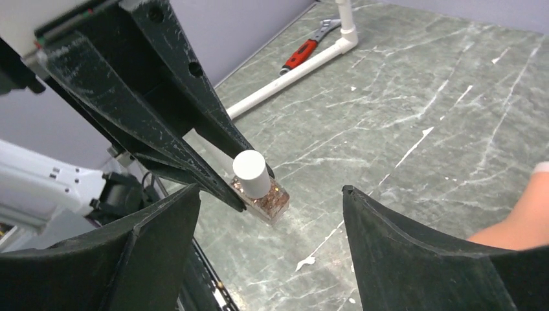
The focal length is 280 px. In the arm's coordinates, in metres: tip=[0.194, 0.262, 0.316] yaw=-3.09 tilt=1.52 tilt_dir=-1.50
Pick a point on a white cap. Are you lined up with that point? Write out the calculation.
White cap: pixel (248, 163)
Where the gripper would land if lowered vertically: (268, 189)
Offset right in the image ~ -0.002 m
Offset up in the image ~ 0.003 m
Image right, in the arm's axes = (cos(yaw), sin(yaw)) = (cos(-3.09), sin(-3.09)) = (-0.999, -0.052)
Image up, in the arm's axes = (-sin(yaw), cos(yaw)) = (0.052, -0.999)
Move = offset right * image right + offset up * image up = -0.002 * (-0.999, -0.052) + 0.003 * (0.052, -0.999) = (0.002, -0.003) m
Goal = tip + move = (0.194, 0.262) + (0.002, -0.003) = (0.196, 0.259) m
Length of the move = sqrt(0.002**2 + (-0.003)**2) = 0.004 m
Lined up (within 0.02 m)? 0.004 < 0.02, so yes
